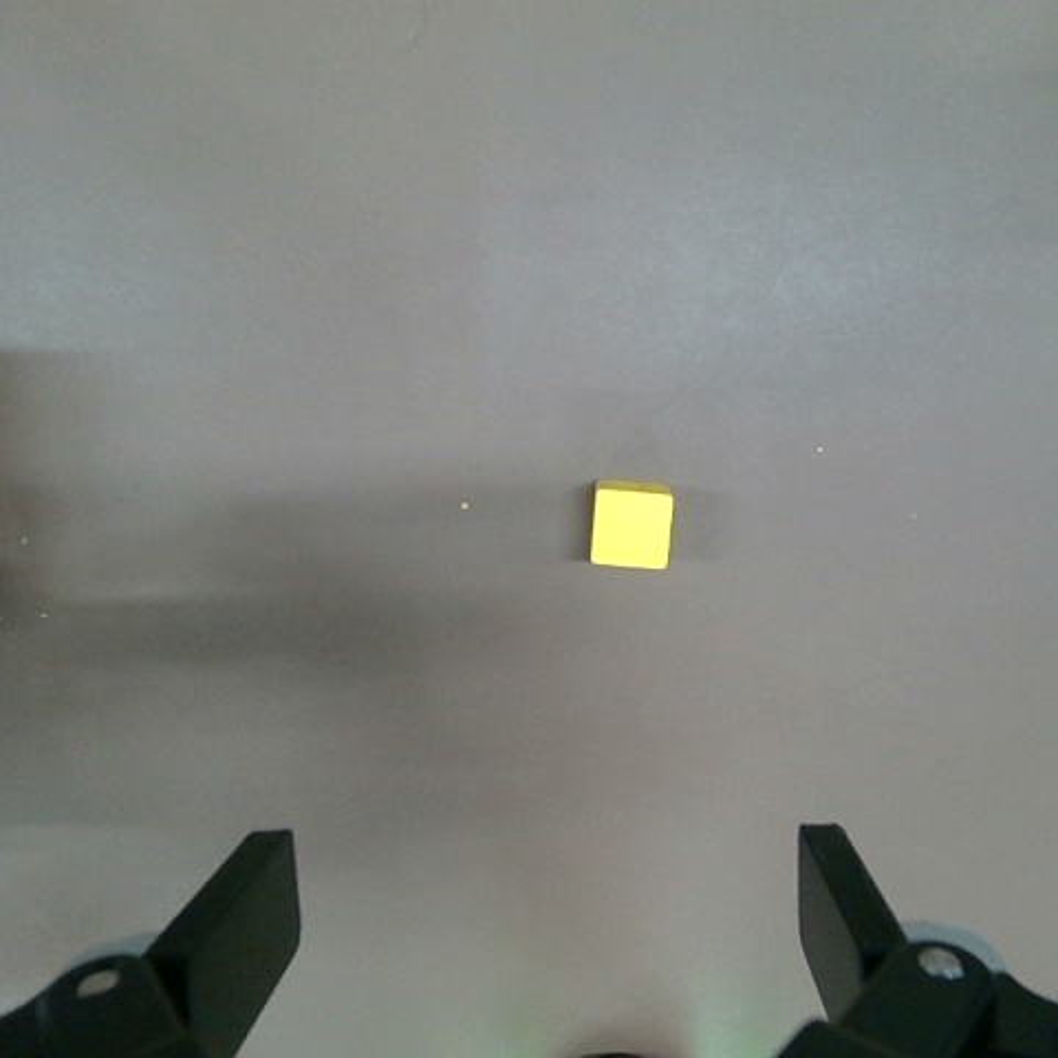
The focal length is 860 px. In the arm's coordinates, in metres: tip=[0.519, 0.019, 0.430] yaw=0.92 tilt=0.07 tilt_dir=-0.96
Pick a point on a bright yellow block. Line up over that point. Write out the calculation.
Bright yellow block: pixel (631, 538)
Going straight down, the gripper lands at: (595, 513)
Error right in the image ≈ 0.023 m
Error up in the image ≈ -0.017 m
Image right, in the arm's axes = (cos(yaw), sin(yaw)) = (cos(0.92), sin(0.92)) = (0.606, 0.796)
Image up, in the arm's axes = (-sin(yaw), cos(yaw)) = (-0.796, 0.606)
Move = error right · image right + error up · image up = 0.023 · (0.606, 0.796) + (-0.017) · (-0.796, 0.606) = (0.027, 0.008) m
Goal = tip + move = (0.519, 0.019) + (0.027, 0.008) = (0.546, 0.027) m
Length of the move = √(0.027² + 0.008²) = 0.028 m
Already lined up (within 0.02 m)? 0.028 ≥ 0.02, so no
